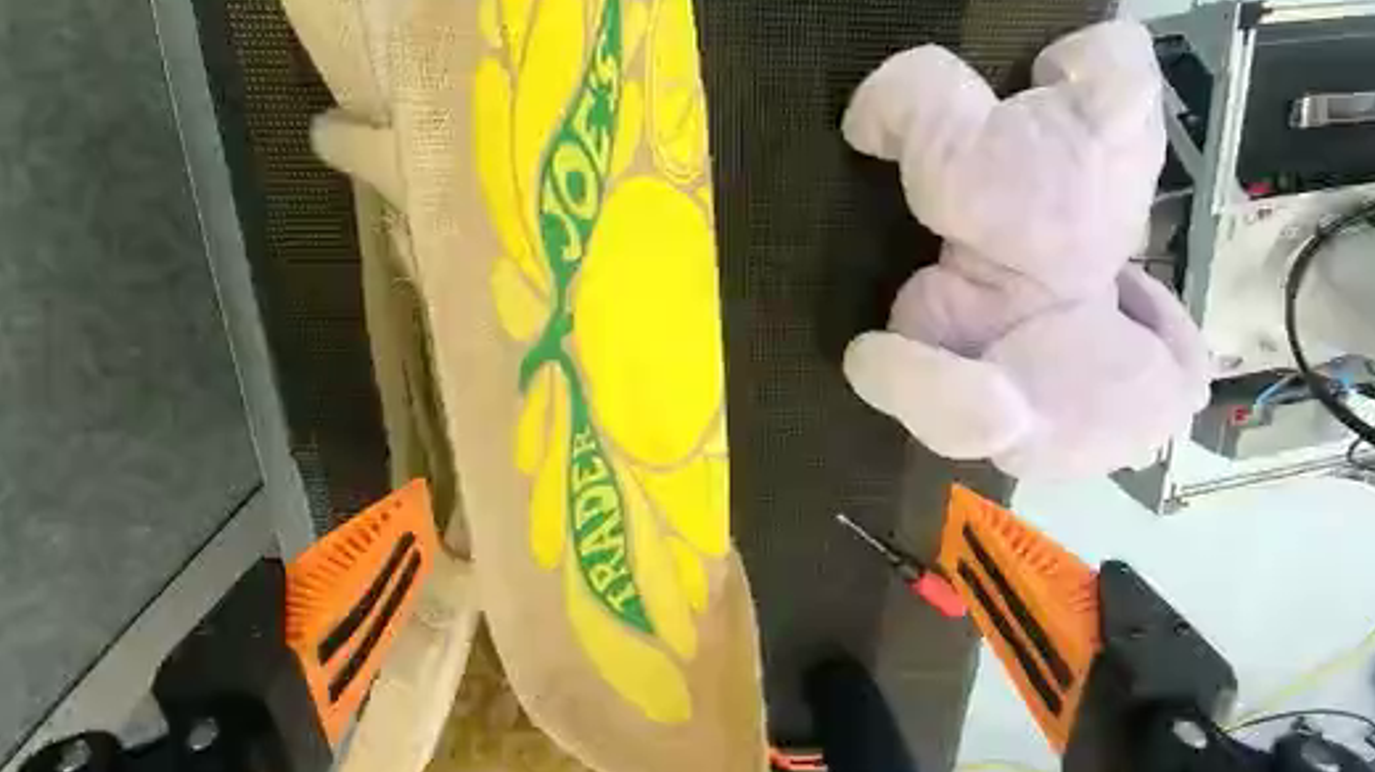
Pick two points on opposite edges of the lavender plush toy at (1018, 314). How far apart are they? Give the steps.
Real size ~ 23.3 cm
Edges: (989, 91), (1040, 477)
Size in pixels = sqrt((1040 - 989)**2 + (477 - 91)**2) = 389 px
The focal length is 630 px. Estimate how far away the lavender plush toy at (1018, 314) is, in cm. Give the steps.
Distance = focal length * real size / size in pixels = 630 * 23.3 / 389 = 37.7 cm
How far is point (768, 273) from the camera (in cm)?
48.1
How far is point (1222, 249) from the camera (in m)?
0.612
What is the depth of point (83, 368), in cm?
30.7
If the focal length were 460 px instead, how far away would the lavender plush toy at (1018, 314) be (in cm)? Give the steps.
Distance = focal length * real size / size in pixels = 460 * 23.3 / 389 = 27.6 cm
